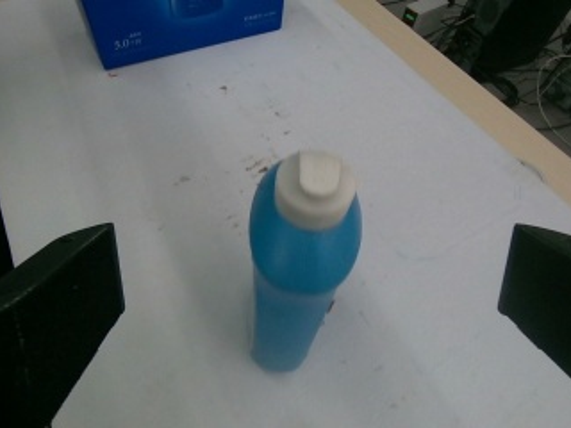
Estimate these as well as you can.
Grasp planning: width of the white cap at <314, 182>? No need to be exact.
3 centimetres or so.
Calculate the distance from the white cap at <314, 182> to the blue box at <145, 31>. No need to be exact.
Roughly 41 centimetres.
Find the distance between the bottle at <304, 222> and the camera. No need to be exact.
It's 15 centimetres away.
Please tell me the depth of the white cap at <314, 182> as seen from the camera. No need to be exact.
Maybe 15 centimetres.
